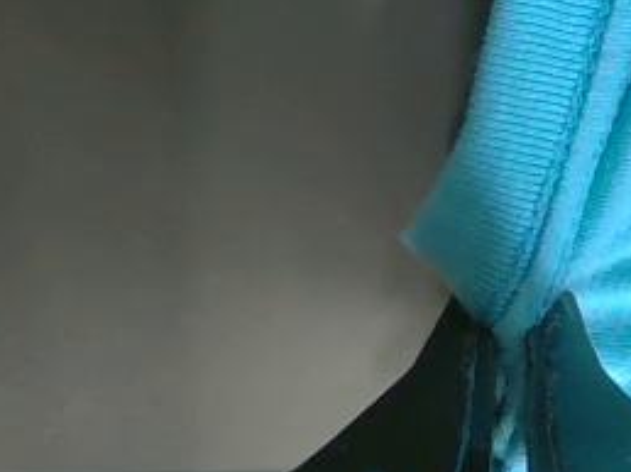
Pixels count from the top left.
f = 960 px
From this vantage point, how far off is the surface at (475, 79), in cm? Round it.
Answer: 12
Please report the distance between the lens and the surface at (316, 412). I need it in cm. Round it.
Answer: 17
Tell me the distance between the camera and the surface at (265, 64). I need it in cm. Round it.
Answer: 13
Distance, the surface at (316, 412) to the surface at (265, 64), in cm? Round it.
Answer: 7
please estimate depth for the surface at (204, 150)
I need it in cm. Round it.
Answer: 14
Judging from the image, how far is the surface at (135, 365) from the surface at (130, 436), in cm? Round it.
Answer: 2
